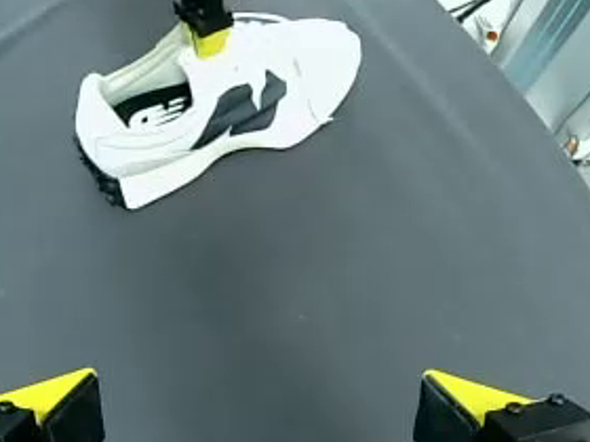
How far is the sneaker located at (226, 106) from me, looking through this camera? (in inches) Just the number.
13.5
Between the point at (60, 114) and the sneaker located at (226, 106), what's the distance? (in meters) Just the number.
0.199
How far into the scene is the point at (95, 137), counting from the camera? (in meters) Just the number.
0.305
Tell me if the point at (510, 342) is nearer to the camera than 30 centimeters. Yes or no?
no
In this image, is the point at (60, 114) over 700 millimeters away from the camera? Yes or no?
no
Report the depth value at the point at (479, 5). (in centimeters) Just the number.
98.2
